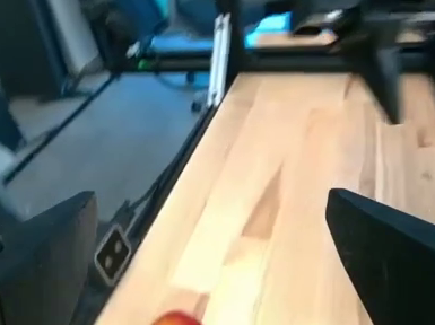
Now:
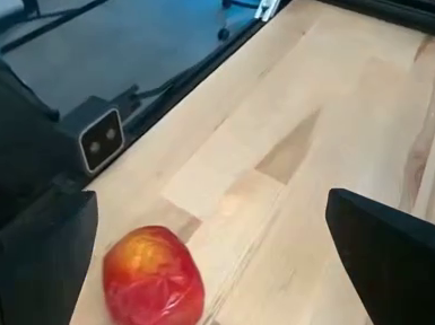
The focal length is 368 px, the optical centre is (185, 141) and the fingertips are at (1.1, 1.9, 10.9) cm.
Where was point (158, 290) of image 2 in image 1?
out of view
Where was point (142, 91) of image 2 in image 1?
[134, 202]
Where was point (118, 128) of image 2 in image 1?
[122, 239]
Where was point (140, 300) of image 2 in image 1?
out of view
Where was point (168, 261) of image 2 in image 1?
out of view
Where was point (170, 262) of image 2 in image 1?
out of view
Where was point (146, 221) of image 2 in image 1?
[164, 309]
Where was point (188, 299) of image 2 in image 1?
out of view
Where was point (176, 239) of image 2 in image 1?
[192, 318]
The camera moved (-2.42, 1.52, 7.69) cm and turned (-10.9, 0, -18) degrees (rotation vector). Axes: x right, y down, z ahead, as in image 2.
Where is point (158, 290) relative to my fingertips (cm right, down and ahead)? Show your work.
Same point in image 1: out of view, so can't triangulate
Depth by eye ≈ 18.9 cm
Right of the camera = (x - centre x) · depth / focal length = (158 - 185) · 18.9 / 368 = -1.4 cm
Down from the camera = (y - centre y) · depth / focal length = (290 - 141) · 18.9 / 368 = 7.7 cm
Offset = (right, down, depth) - fingertips = (-1.4, 7.7, 18.9) - (1.1, 1.9, 10.9) = (-2.5, 5.8, 8.0) cm
Is that point where the fingertips would close? no
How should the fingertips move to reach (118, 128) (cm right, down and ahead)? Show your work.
Same point in image 1: (122, 239)
Lens distortion: small
Corrected for the turn = (122, 239) rotated by (10.9, 0, 18) degrees = (108, 145)
Parallax in y = 145 - 128 = 17 px
Pixels from centre = 145 - 141 = 4 px
Depth = (focal length · move down - pixels from centre · move ahead) / parallax = (368 · 1.52 - 4 · 7.69) / 17 = (559.36 - 30.76) / 17 = 528.6 / 17 = 31.1 cm
Right of the camera = (x - centre x) · depth / focal length = (118 - 185) · 31.1 / 368 = -5.7 cm
Down from the camera = (y - centre y) · depth / focal length = (128 - 141) · 31.1 / 368 = -1.1 cm
Offset = (right, down, depth) - fingertips = (-5.7, -1.1, 31.1) - (1.1, 1.9, 10.9) = (-6.8, -3.0, 20.2) cm
Is that point where the fingertips would close? no
